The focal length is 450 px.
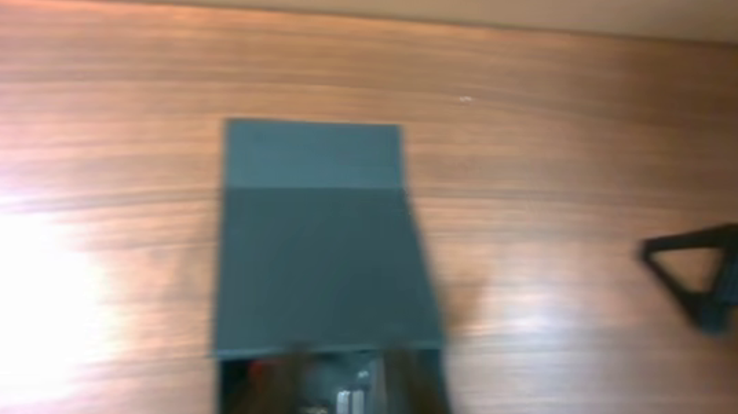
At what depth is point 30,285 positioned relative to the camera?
40.1 cm

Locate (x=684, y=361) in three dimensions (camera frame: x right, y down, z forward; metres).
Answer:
(0.373, 0.182, 0.540)

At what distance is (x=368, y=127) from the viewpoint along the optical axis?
0.524m

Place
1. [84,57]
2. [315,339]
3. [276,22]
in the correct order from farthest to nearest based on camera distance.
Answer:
1. [276,22]
2. [84,57]
3. [315,339]

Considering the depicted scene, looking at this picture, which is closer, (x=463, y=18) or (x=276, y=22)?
(x=276, y=22)

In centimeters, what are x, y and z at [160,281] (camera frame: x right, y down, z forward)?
(-20.4, 7.3, 42.9)

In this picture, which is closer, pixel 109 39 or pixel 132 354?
pixel 132 354

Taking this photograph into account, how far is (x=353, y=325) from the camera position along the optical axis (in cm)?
38.6

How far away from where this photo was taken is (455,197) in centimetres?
52.8

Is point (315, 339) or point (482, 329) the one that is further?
point (482, 329)

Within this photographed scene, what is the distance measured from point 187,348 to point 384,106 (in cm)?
34.1

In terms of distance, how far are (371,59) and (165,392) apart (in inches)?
16.81

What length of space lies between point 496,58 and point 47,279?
573 millimetres

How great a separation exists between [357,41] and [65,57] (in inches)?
12.94

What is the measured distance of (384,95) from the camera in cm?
54.2

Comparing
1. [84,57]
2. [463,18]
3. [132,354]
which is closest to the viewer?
[132,354]

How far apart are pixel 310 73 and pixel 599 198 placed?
393 millimetres

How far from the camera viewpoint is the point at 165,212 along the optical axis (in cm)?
44.7

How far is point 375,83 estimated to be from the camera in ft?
1.781

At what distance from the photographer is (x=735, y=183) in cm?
63.5

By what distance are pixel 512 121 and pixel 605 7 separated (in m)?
0.197

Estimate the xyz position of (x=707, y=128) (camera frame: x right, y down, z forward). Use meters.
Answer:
(0.482, -0.112, 0.650)

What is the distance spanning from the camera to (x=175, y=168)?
0.461 m
